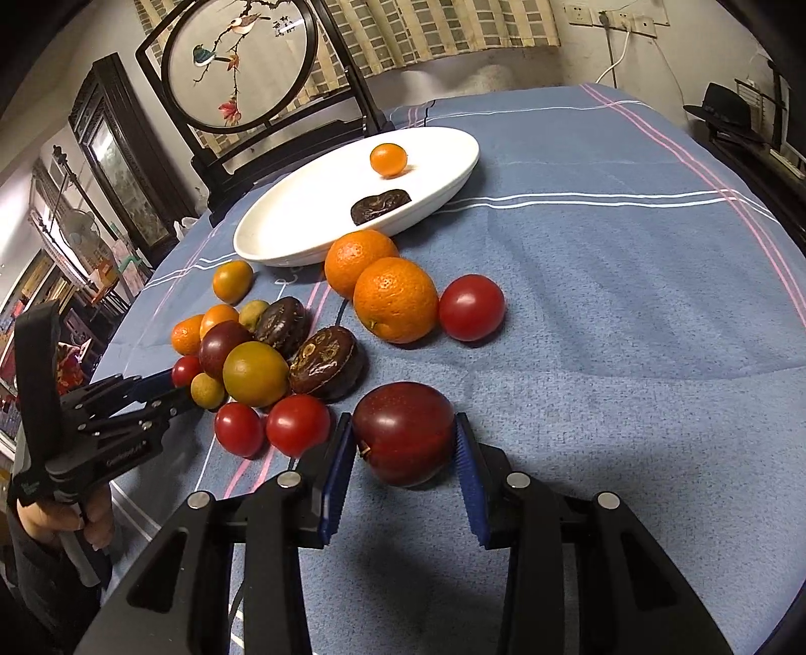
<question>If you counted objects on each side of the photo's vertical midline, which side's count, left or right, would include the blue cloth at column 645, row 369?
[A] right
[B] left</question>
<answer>A</answer>
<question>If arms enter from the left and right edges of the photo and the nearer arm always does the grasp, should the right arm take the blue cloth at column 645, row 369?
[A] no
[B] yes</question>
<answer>B</answer>
